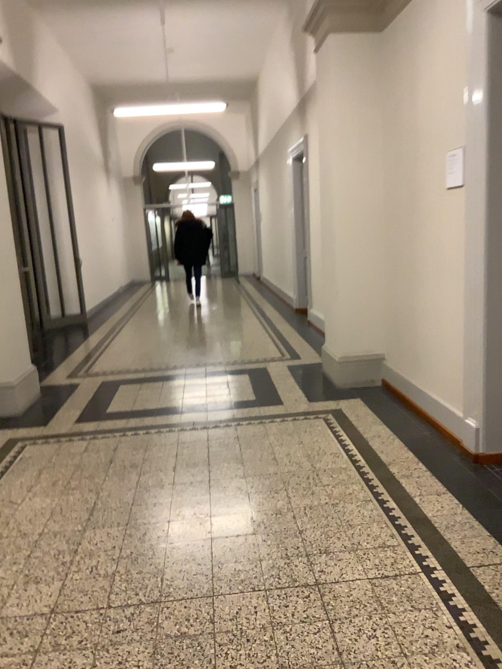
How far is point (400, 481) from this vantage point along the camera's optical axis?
2930 mm

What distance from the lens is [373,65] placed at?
4164mm

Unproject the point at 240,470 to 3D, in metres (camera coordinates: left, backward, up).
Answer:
(0.05, -3.23, -0.83)

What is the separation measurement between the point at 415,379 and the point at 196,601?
8.14 ft

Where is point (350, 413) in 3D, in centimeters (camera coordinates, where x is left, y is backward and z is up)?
(-74, -408, -63)

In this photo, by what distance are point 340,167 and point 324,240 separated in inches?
24.4

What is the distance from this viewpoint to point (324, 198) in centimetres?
473

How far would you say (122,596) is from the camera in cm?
215

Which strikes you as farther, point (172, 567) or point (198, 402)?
point (198, 402)

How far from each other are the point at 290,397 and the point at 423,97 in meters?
2.28

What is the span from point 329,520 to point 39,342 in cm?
335

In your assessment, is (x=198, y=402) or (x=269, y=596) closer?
(x=269, y=596)

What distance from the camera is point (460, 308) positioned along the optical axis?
314cm

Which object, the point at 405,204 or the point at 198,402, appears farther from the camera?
the point at 198,402

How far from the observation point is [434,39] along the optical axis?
3.32 metres

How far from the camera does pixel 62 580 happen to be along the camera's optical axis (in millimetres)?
2277

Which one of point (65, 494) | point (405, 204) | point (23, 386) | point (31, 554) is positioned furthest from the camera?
point (23, 386)

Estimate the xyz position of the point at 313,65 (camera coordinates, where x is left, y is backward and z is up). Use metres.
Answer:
(-0.54, -4.73, 2.23)

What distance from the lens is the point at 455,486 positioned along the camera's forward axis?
2.85 m

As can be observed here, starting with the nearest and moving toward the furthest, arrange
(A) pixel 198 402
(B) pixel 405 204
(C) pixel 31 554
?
(C) pixel 31 554 < (B) pixel 405 204 < (A) pixel 198 402

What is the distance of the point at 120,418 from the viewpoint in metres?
4.18

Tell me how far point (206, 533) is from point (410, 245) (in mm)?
2473

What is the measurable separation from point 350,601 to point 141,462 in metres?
1.73
